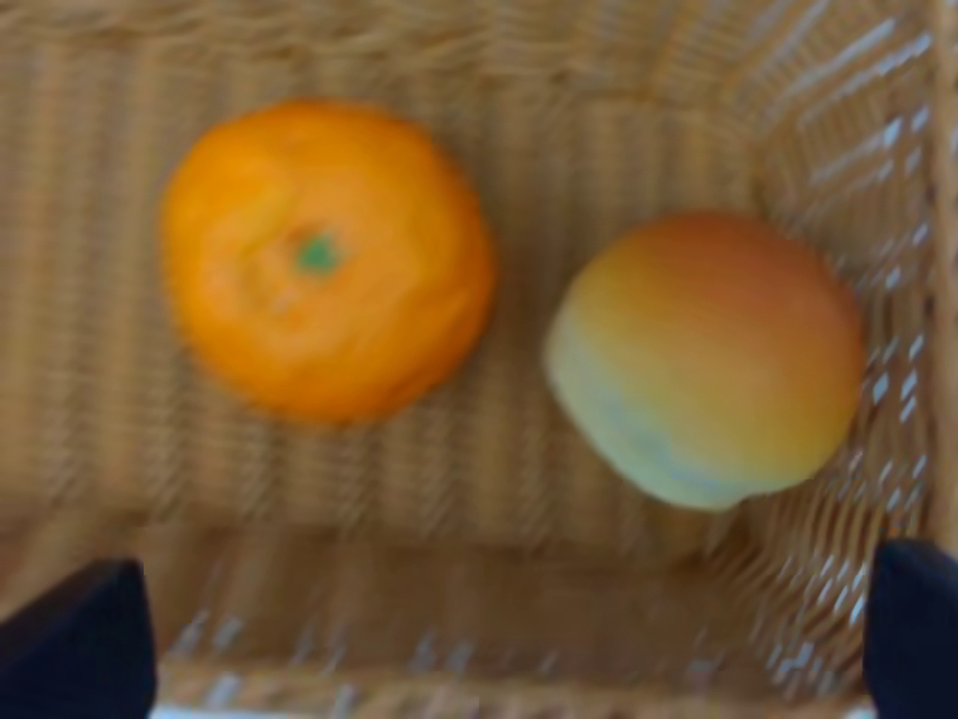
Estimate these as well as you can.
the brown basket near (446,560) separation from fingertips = 0.108 m
